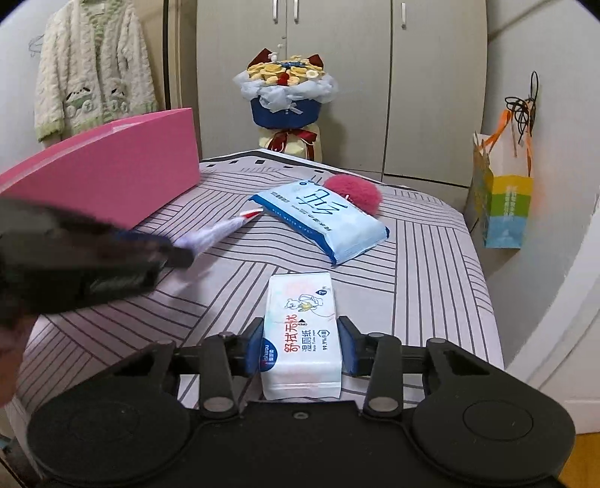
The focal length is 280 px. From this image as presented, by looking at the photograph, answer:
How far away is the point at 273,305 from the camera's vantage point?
149mm

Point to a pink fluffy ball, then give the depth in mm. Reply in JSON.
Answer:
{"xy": [352, 189], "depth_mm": 290}

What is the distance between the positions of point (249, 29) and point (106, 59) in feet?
1.966

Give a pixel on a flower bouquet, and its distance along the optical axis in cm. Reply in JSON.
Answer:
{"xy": [286, 98], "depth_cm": 62.1}

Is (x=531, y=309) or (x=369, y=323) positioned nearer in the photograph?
(x=369, y=323)

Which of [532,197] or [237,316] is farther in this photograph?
[532,197]

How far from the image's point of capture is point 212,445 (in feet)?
0.145

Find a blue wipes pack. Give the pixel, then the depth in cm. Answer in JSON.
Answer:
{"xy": [322, 217], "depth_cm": 25.1}

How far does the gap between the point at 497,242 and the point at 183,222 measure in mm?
658

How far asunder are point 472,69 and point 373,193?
0.854 meters

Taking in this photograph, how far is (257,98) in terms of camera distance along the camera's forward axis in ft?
2.092

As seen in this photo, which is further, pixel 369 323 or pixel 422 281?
pixel 422 281

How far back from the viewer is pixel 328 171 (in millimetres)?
481

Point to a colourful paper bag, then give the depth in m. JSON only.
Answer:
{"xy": [503, 202], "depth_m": 0.481}

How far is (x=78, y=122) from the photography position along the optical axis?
0.694 metres

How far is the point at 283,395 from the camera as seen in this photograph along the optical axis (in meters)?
0.119

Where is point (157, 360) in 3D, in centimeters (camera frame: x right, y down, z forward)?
(-4.5, 3.1, 7.5)

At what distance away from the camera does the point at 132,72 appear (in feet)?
2.664

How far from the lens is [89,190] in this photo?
205 millimetres

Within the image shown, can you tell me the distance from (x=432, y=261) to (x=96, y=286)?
0.261 metres

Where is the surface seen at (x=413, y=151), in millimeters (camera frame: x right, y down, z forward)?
(403, -387, 881)
